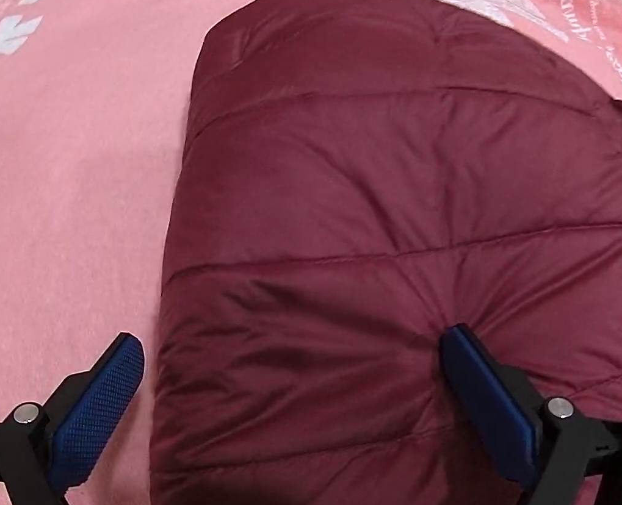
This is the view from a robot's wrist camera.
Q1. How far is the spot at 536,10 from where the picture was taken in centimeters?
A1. 41.0 cm.

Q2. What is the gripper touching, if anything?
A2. The padded maroon fabric

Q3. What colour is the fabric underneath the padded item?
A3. The fabric underneath is pink.

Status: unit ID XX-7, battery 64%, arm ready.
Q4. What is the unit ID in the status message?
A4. The unit ID is XX-7.

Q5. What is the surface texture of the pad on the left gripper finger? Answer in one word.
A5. Bumpy

